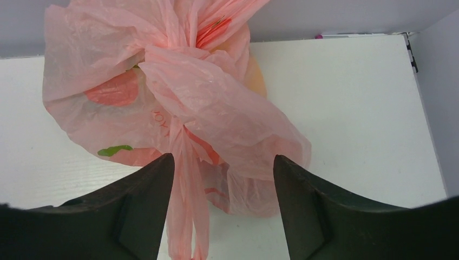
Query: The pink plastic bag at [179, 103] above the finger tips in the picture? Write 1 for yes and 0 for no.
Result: 1.
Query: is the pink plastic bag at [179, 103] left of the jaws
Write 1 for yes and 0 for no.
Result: 1
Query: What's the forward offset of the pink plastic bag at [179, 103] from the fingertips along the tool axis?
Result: 0.010 m.
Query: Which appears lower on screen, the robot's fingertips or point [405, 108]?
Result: The robot's fingertips.
